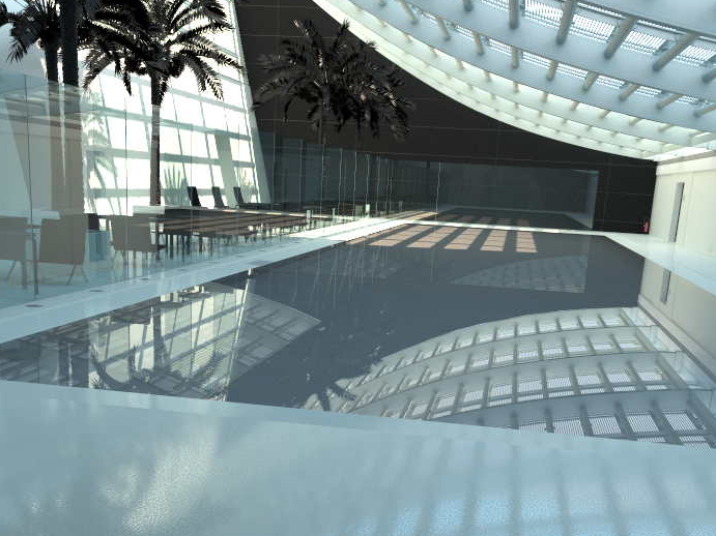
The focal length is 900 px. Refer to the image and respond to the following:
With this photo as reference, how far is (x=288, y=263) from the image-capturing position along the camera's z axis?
1892cm

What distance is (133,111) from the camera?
562 inches

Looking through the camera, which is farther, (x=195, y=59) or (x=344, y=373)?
(x=195, y=59)

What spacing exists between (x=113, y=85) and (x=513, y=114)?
50.6 ft

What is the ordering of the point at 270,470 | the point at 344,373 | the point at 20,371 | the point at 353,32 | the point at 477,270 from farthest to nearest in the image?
1. the point at 353,32
2. the point at 477,270
3. the point at 344,373
4. the point at 20,371
5. the point at 270,470

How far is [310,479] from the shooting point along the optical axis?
5.07 meters

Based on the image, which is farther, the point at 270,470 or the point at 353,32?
the point at 353,32

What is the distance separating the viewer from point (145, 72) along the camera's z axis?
26832mm

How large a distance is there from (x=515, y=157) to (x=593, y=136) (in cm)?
724

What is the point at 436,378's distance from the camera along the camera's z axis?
27.3 feet

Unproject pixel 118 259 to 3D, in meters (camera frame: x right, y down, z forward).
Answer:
(-3.60, -0.12, 13.85)

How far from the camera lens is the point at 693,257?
27768 millimetres

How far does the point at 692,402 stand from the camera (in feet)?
25.9

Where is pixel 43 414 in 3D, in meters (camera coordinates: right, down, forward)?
(-2.18, 1.00, 6.16)

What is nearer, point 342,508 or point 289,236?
point 342,508

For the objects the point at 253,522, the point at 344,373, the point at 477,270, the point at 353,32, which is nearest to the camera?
the point at 253,522

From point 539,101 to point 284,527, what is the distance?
27887mm

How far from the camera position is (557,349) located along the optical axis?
33.7 ft

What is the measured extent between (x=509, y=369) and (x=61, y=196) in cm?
649

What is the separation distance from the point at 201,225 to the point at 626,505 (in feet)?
44.3

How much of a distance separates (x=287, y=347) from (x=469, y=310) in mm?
4347

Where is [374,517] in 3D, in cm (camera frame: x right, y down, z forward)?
(9, 128, 451)

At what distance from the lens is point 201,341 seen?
9.49 metres
